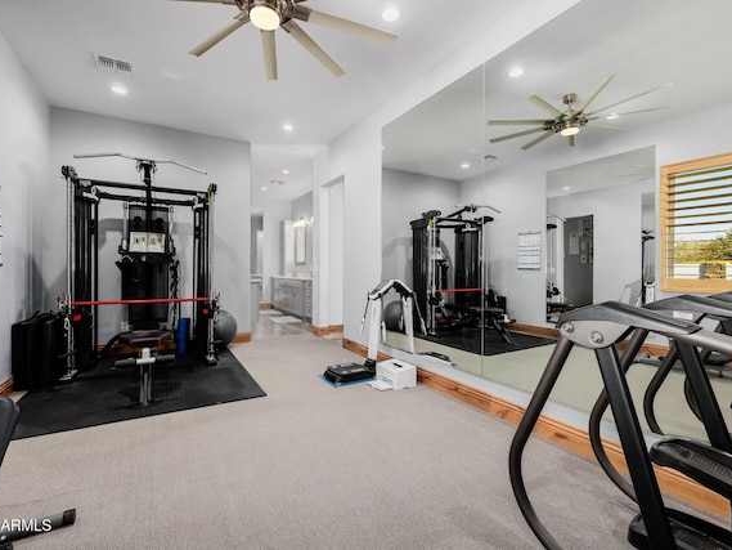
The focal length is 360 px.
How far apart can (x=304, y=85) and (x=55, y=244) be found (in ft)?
11.9

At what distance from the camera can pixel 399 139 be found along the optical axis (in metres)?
4.11

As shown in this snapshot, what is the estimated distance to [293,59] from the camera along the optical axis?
11.4 ft

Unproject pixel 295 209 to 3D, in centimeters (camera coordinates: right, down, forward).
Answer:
(-187, -174, 957)

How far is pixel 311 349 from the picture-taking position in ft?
16.5

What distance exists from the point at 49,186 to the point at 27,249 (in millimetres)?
1058

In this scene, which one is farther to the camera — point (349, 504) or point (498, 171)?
point (498, 171)

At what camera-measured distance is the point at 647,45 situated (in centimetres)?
210

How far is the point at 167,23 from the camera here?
2.96 metres

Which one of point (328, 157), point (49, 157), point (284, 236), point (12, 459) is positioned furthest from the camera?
point (284, 236)

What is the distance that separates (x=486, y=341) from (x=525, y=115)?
1.92m

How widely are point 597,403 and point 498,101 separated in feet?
7.94

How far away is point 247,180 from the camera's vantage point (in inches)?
222

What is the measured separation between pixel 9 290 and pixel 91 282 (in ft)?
3.74

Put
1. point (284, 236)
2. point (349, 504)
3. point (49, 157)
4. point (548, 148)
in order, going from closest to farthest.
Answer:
point (349, 504) < point (548, 148) < point (49, 157) < point (284, 236)

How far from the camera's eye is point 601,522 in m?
1.60

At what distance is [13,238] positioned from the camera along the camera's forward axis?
3.44 m

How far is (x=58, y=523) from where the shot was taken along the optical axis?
159 cm

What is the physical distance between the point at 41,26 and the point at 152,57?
78 cm

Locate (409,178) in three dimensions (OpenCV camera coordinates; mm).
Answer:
(507, -1110, 4129)

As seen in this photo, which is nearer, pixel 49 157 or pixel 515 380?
pixel 515 380

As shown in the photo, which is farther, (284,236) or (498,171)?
(284,236)

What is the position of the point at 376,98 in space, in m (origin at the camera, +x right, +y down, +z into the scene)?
(0.13, -2.08, 4.24)
